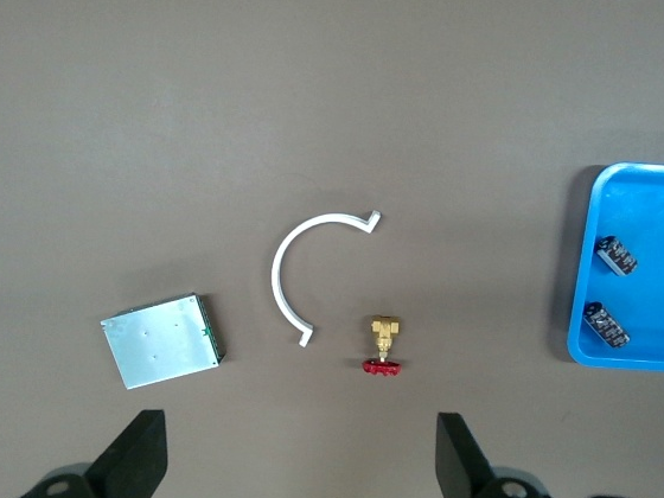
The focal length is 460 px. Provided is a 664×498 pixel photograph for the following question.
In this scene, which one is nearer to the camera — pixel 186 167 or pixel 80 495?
pixel 80 495

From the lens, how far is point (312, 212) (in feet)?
1.964

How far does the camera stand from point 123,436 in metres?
0.129

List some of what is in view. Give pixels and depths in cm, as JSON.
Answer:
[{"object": "capacitors", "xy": [618, 256], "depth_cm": 57.5}, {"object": "tray", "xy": [658, 211], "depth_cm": 59.6}]

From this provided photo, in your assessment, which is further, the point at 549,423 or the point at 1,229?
the point at 549,423

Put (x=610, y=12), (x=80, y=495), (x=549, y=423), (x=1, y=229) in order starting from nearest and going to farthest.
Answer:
(x=80, y=495), (x=610, y=12), (x=1, y=229), (x=549, y=423)

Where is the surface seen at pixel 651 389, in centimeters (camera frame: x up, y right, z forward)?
(-19.7, 44.7, 63.4)

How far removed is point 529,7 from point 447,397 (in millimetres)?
512

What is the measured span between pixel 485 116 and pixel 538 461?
48.9cm

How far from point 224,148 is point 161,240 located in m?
0.146

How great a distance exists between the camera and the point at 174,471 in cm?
65.3

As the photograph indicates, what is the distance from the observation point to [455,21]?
1.858ft

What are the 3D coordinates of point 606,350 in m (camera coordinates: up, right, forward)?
(-0.136, 0.367, 0.608)

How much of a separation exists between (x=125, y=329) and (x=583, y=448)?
0.657 m

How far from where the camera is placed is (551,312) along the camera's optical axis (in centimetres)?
61.8

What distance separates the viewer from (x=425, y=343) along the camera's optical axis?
624 mm

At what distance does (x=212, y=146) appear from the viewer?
588mm

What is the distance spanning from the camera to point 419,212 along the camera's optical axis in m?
0.599
